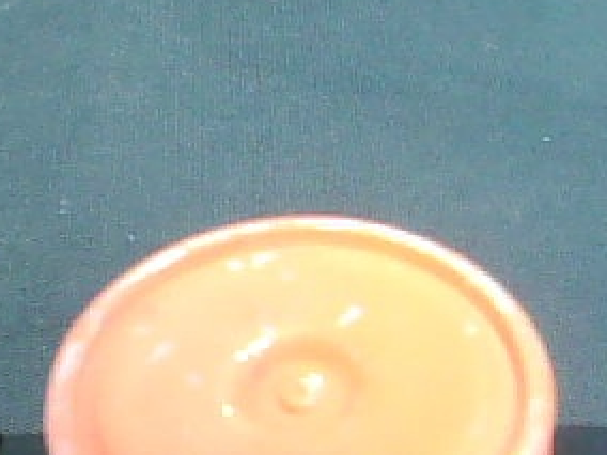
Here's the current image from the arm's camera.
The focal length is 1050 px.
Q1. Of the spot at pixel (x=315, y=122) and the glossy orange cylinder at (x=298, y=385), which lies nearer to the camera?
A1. The glossy orange cylinder at (x=298, y=385)

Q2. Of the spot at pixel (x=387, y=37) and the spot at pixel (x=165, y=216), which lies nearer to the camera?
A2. The spot at pixel (x=165, y=216)

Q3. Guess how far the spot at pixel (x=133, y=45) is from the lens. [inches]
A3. 22.0 inches

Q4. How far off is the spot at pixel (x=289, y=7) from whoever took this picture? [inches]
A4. 22.9 inches

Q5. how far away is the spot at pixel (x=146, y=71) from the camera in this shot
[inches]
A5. 21.5 inches

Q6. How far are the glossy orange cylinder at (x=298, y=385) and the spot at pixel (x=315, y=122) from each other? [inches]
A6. 17.5 inches

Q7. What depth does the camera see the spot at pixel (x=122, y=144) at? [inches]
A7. 20.3 inches

